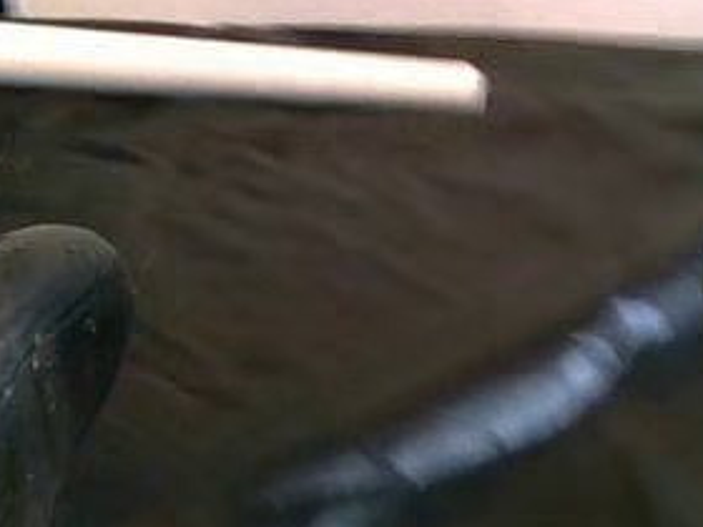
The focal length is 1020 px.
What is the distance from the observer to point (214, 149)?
48.1cm

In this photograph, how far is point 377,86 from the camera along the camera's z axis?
513 millimetres

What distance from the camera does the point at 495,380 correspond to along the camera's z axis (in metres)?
0.336

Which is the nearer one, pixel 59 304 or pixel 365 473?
pixel 59 304

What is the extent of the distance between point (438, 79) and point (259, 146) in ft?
0.343

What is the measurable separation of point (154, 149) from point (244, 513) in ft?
0.782

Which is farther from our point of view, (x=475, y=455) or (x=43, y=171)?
(x=43, y=171)

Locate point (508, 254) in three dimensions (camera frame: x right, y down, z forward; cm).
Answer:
(6.3, -0.4, 41.0)

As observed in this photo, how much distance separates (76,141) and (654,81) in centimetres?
32.1

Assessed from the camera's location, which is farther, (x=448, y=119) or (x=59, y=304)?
(x=448, y=119)

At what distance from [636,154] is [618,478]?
0.237 m

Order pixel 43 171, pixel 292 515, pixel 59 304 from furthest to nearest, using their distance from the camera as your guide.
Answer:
1. pixel 43 171
2. pixel 292 515
3. pixel 59 304

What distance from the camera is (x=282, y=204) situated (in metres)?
0.439

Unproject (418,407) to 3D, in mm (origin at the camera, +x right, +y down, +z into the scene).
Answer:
(21, 44, 323)

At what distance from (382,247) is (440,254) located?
24 millimetres

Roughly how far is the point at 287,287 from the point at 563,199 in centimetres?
14.3

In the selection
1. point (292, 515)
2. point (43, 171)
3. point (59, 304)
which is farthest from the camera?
point (43, 171)

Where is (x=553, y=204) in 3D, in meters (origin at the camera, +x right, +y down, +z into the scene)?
(0.089, -0.027, 0.449)

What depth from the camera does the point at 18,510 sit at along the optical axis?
76 millimetres

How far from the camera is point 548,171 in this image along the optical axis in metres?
0.480

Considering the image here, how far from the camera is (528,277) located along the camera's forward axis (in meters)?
0.394

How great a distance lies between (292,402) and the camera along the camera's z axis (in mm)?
323

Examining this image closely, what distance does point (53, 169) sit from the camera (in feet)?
1.488
